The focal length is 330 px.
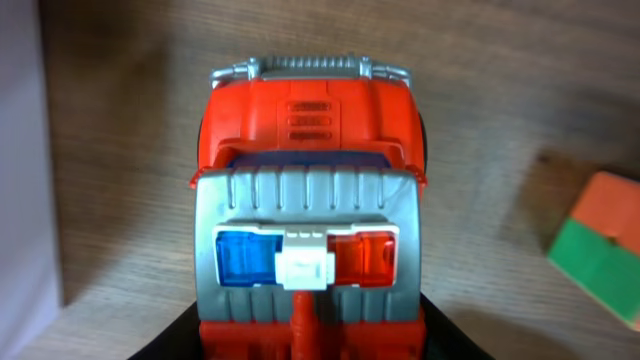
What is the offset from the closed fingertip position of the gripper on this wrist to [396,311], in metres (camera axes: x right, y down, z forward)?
(0.016, -0.009, -0.031)

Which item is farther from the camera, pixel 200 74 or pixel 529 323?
pixel 529 323

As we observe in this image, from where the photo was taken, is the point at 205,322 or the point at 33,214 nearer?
the point at 205,322

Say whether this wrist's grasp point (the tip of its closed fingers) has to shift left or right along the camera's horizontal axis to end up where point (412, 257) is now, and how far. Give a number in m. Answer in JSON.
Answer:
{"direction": "right", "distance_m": 0.019}

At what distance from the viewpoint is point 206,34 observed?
5.50 inches

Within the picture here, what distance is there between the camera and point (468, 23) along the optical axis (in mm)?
138

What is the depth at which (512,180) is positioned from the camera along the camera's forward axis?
0.520 ft

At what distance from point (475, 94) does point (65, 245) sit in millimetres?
219

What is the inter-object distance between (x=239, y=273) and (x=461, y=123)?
0.128 m

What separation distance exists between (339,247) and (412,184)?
0.019 m

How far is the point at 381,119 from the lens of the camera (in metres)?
0.075

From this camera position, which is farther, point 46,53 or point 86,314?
point 86,314

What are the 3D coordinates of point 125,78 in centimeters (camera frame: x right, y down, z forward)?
(-8.6, -4.5, 14.5)

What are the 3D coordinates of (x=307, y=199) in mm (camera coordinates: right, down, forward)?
(-2, 4, 63)

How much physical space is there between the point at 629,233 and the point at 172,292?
0.215m

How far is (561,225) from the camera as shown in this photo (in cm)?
16.5

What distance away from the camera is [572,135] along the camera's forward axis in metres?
0.152

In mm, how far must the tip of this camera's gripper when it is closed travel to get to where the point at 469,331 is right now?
136

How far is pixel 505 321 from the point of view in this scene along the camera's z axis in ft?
0.598

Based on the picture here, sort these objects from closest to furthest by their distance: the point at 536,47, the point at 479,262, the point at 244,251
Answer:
the point at 244,251 → the point at 536,47 → the point at 479,262

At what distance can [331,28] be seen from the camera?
13.9 centimetres

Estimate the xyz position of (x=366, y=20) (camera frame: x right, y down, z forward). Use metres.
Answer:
(0.021, -0.068, 0.138)

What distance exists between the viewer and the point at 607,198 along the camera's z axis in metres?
0.145

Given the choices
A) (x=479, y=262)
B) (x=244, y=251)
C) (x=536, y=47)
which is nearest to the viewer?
(x=244, y=251)

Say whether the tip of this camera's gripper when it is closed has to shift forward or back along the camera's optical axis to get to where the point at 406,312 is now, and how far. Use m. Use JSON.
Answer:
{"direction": "back", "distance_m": 0.031}

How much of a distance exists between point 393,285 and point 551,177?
13.9cm
